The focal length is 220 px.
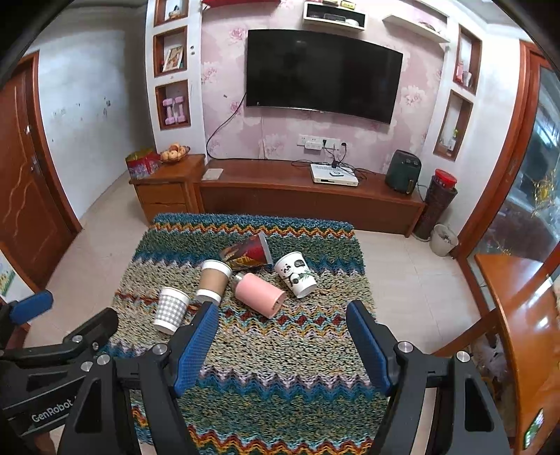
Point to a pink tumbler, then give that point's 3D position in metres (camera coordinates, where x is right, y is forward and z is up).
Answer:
[261,294], at (-0.044, 0.415, -0.092)

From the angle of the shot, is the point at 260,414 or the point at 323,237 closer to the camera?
the point at 260,414

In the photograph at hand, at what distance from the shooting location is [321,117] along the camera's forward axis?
4.534ft

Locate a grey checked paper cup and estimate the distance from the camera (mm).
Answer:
(170, 309), 377 mm

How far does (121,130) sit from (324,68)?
7.913 feet

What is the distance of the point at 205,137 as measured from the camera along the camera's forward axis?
1.50 meters

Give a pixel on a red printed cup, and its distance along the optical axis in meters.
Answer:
(249,253), 0.484 meters

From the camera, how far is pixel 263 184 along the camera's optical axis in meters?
1.38

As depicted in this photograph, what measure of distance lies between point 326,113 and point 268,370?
160.8 centimetres

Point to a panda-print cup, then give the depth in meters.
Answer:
(296, 274), 0.455 meters

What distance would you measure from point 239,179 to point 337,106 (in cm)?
88.4

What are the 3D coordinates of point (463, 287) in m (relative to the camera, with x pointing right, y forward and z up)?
(1.499, 1.309, -0.332)

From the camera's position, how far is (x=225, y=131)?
1.48 meters

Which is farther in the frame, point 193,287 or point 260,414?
point 193,287

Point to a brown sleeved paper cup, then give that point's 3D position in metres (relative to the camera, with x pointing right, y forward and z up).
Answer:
(212, 281), at (-0.147, 0.425, -0.070)

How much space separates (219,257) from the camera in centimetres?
54.8

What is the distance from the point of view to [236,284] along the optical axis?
0.43 m

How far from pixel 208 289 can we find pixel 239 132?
57.84 inches

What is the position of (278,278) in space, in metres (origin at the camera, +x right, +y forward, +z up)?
(-0.012, 0.514, -0.075)

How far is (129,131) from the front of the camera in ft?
6.43

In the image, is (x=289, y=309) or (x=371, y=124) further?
(x=371, y=124)

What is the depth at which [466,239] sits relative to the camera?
1.37 m
